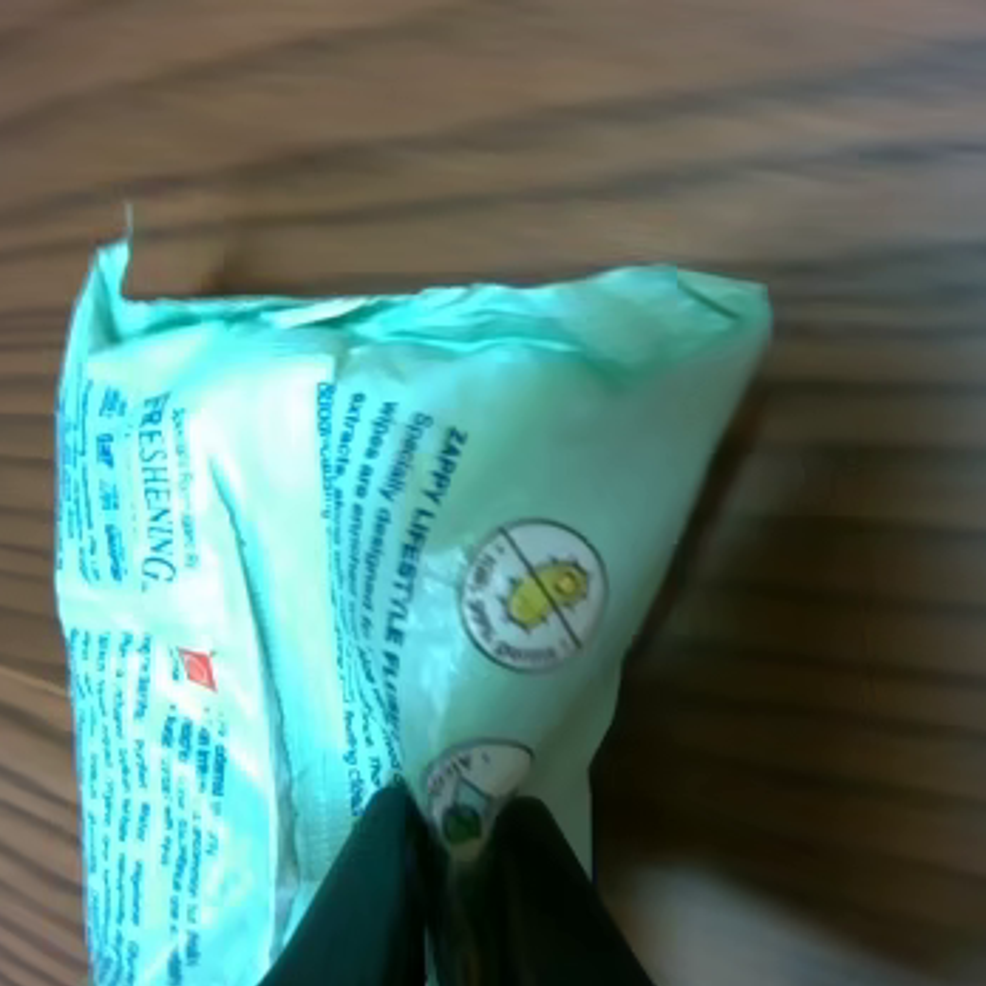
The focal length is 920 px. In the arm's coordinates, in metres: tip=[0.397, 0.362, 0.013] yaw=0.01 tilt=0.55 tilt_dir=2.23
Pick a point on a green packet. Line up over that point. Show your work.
Green packet: at (378, 480)
Going straight down, the gripper lands at: (486, 843)
Offset right in the picture ≈ -0.005 m
Offset up in the picture ≈ 0.037 m
Picture right, in the arm's axes = (cos(yaw), sin(yaw)) = (cos(0.01), sin(0.01)) = (1.000, 0.010)
Picture up, in the arm's axes = (-sin(yaw), cos(yaw)) = (-0.010, 1.000)
Move = offset right · picture right + offset up · picture up = -0.005 · (1.000, 0.010) + 0.037 · (-0.010, 1.000) = (-0.005, 0.037) m
Goal = tip + move = (0.397, 0.362) + (-0.005, 0.037) = (0.392, 0.399) m
Length of the move = √((-0.005)² + 0.037²) = 0.037 m
Lined up to begin with (within 0.02 m)? 0.037 ≥ 0.02, so no
